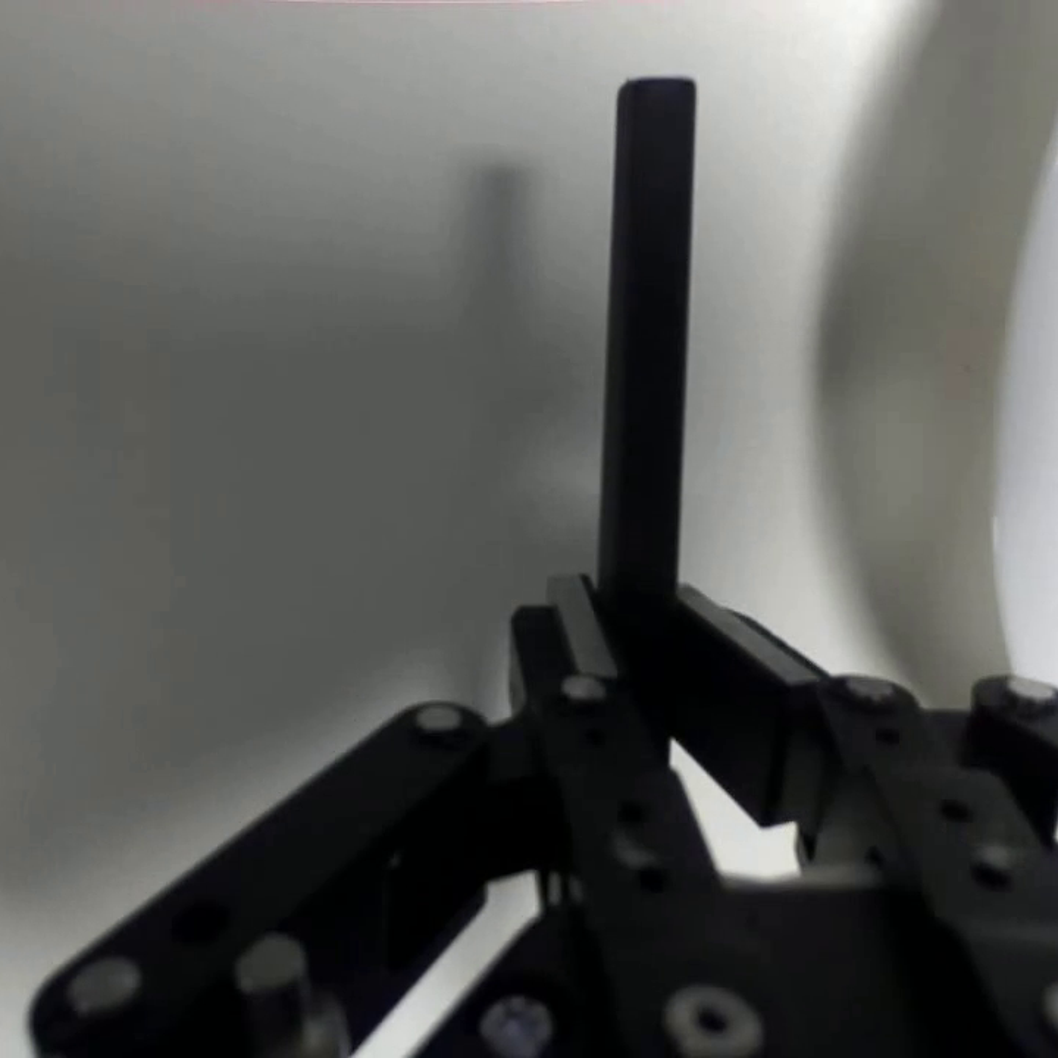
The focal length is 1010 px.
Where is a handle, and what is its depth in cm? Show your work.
Pixel: (648, 324)
Edge pixels: (635, 600), (658, 78)
Apparent size = √((658 − 635)² + (600 − 78)²) = 523 px
Real size ≈ 7.4 cm
Depth = focal length × real size / apparent size = 1010 × 7.4 / 523 = 14.3 cm
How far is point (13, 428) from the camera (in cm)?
20.0
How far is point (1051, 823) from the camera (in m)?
0.115
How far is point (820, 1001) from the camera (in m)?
0.079
